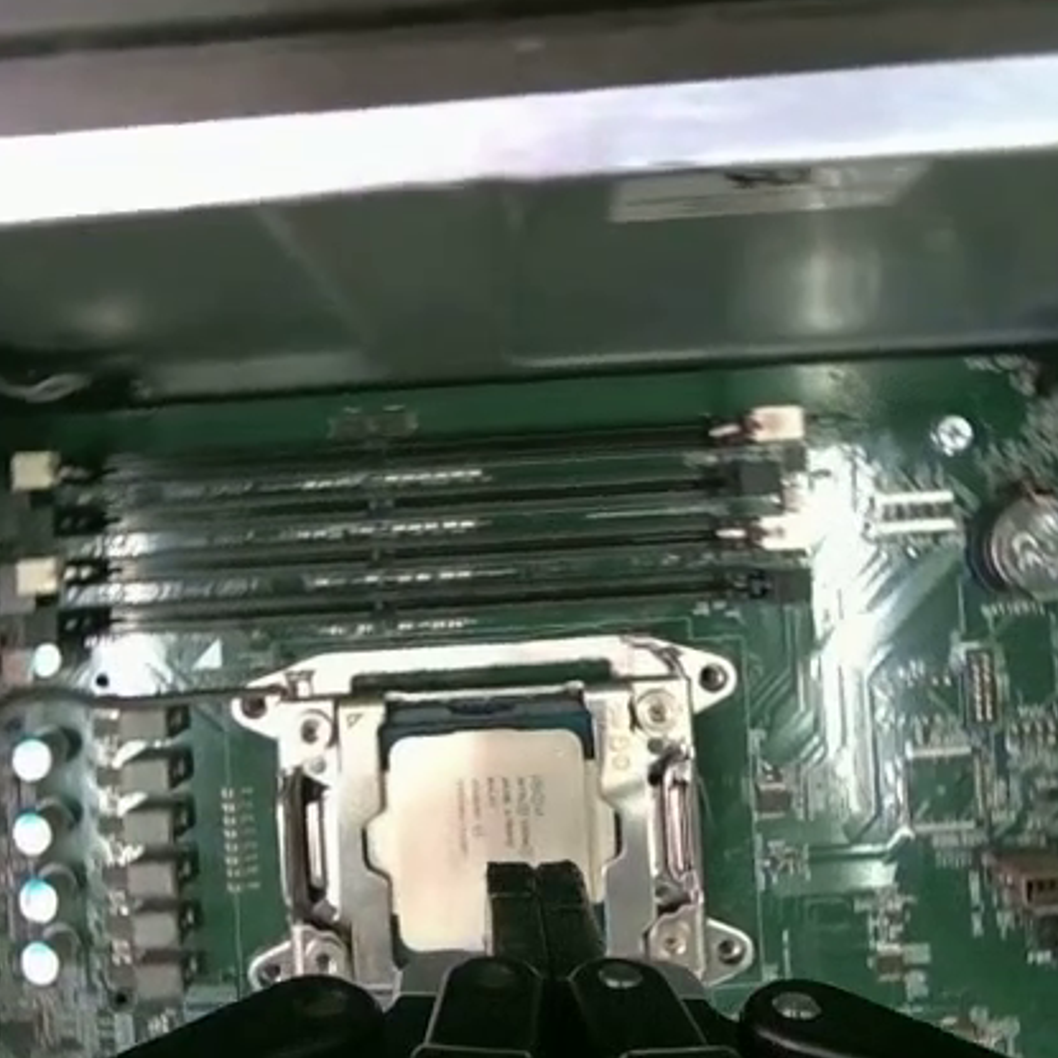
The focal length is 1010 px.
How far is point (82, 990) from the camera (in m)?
0.21
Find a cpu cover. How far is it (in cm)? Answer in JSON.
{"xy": [669, 827], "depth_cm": 20.0}
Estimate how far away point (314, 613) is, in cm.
20.8
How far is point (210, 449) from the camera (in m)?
0.21
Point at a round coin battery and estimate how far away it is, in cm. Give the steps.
Location: (1038, 544)
Endpoints: (1036, 490), (1036, 597)
Apparent size = 597 − 490 = 107 px
Real size ≈ 2.1 cm
Distance from the camera = focal length × real size / apparent size = 1010 × 2.1 / 107 = 19.8 cm
